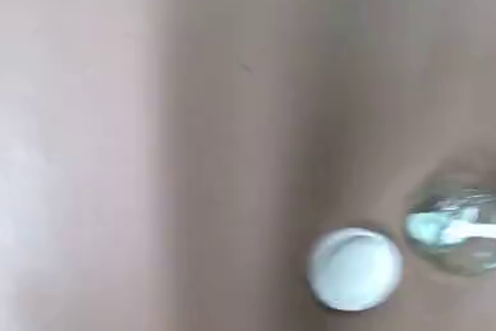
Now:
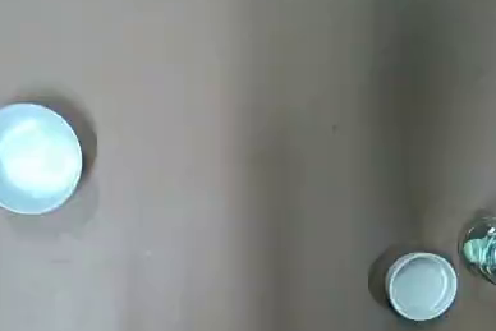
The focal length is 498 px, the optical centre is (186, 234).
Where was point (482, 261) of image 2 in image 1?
[430, 240]
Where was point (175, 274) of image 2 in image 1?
[43, 265]
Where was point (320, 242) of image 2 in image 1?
[229, 220]
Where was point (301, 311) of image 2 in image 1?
[206, 304]
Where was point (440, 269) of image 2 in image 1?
[381, 249]
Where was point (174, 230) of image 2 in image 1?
[36, 211]
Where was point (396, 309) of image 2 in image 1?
[325, 299]
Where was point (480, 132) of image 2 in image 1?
[437, 73]
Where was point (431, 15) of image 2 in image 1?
out of view
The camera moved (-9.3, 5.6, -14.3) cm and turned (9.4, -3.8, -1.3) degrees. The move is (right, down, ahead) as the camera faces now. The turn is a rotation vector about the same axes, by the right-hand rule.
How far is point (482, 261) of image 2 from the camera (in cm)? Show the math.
Same point in image 1: (430, 240)
Lens distortion: small
Corrected for the turn = (430, 240) rotated by (-9.4, 3.8, 1.3) degrees = (476, 331)
Disparity in y = 331 - 261 = 70 px
Pixels from centre = 331 - 234 = 97 px
Depth = (focal length · move down - pixels from centre · move ahead) / disparity = (498 · 5.6 - 97 · (-14.3)) / 70 = (2788.8 - (-1387.1)) / 70 = 4175.9 / 70 = 59.7 cm
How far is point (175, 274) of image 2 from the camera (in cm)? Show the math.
Same point in image 1: (43, 265)
Lens distortion: small
Corrected for the turn = (43, 265) rotated by (-9.4, 3.8, 1.3) degrees = (74, 344)
Disparity in x = 74 - 175 = -101 px
Pixels from centre = 74 - 186 = -112 px
Depth = (focal length · move right - pixels from centre · move ahead) / disparity = (498 · (-9.3) - (-112) · (-14.3)) / (-101) = (-4631.4 - 1601.6) / (-101) = -6233 / (-101) = 61.7 cm
